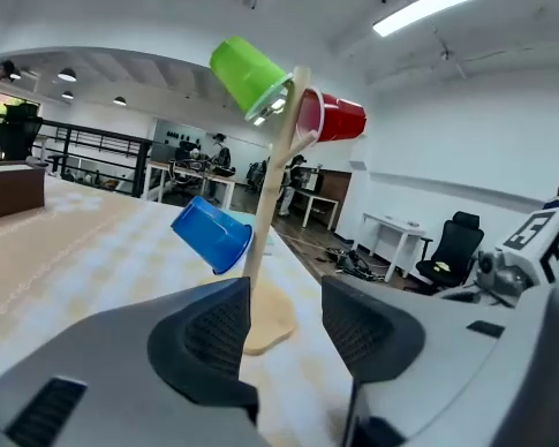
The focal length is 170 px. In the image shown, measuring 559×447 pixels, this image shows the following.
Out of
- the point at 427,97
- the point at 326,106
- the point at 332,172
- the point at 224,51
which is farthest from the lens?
the point at 332,172

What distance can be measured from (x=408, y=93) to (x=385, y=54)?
88.2 cm

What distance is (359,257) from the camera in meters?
2.771

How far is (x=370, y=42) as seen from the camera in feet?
5.660

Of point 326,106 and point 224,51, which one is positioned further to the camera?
point 326,106

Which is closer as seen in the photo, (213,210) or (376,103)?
(213,210)

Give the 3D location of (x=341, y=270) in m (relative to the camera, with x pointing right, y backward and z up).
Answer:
(0.813, -2.249, -0.633)

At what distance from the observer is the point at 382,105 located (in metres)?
2.937

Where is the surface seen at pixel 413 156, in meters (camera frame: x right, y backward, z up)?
(2.265, -2.356, 1.061)

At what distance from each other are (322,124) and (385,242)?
3173 millimetres

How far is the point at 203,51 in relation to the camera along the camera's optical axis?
1.744 meters

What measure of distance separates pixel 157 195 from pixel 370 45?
15.156 feet

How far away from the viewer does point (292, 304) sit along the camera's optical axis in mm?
293

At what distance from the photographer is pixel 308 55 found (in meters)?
2.211

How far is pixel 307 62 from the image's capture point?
227.1cm

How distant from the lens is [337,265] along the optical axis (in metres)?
2.346

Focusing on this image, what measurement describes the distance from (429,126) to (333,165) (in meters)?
2.485

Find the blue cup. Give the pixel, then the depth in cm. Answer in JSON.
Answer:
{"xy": [210, 234], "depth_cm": 18.1}
